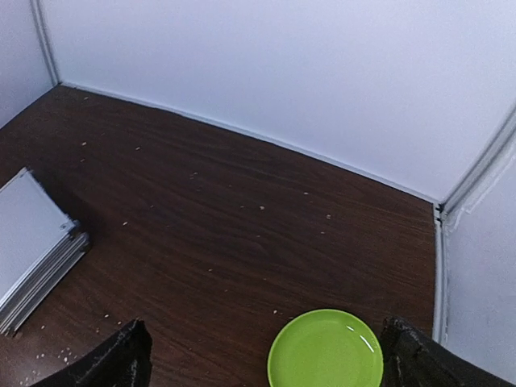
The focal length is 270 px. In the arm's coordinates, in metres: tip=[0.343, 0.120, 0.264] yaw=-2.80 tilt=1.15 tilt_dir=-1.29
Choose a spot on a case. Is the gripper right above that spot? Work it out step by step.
Case: pixel (28, 241)
Spot straight below the gripper: (241, 376)
Error right in the image ~ -0.312 m
Error up in the image ~ 0.118 m
Image right, in the arm's axes = (cos(yaw), sin(yaw)) = (cos(-2.80), sin(-2.80)) = (-0.942, -0.335)
Image up, in the arm's axes = (-sin(yaw), cos(yaw)) = (0.335, -0.942)
Move = error right * image right + error up * image up = -0.312 * (-0.942, -0.335) + 0.118 * (0.335, -0.942) = (0.333, -0.007) m
New position = tip + move = (0.343, 0.120) + (0.333, -0.007) = (0.676, 0.113) m
Distance to move = sqrt(0.333**2 + (-0.007)**2) = 0.333 m
Lined up (within 0.02 m)? 0.333 >= 0.02, so no
